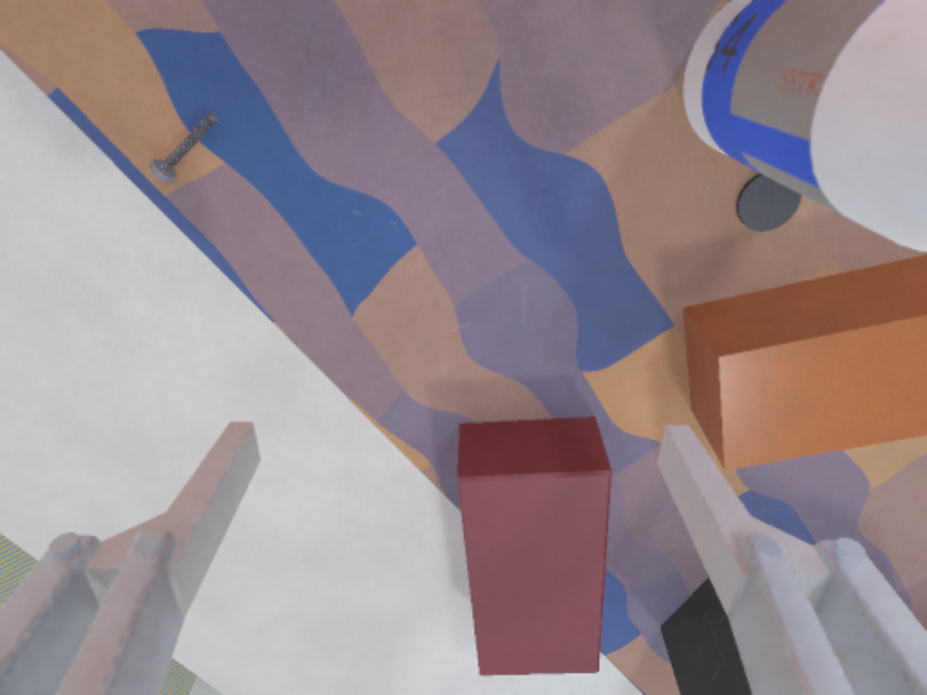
Which direction and how far sideways to align the fingertips with the bottle? Best guess: 6.0 cm right.
Which direction and how far sideways to align the fingertips with the block at (x=535, y=542)? Best guess: 2.7 cm right.
Which direction and how far sideways to align the fingertips with the bolt? Best guess: 8.2 cm left.
Which direction and how far sideways to align the fingertips with the coin? Best guess: 9.3 cm right.
Which direction and how far sideways to align the fingertips with the block at (x=812, y=364)? Best guess: 10.1 cm right.
